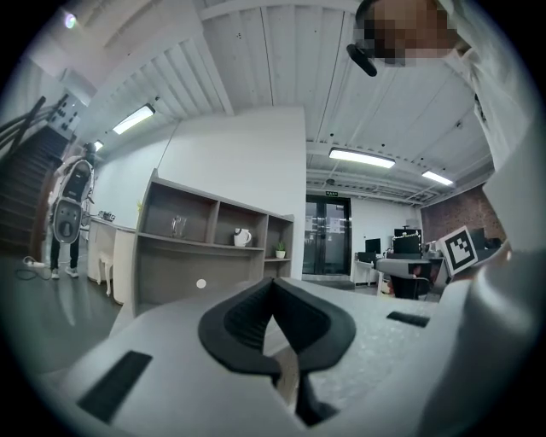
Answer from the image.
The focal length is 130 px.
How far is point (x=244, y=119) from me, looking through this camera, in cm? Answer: Approximately 146.5cm.
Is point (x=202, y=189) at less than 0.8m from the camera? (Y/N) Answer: N
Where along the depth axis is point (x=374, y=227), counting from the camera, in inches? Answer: The depth is 139.1in.
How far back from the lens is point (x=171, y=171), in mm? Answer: About 1371mm.
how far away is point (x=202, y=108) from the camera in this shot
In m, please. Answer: 1.516m.
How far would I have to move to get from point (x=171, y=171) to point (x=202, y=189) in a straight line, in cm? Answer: Roughly 65.0cm in a straight line.
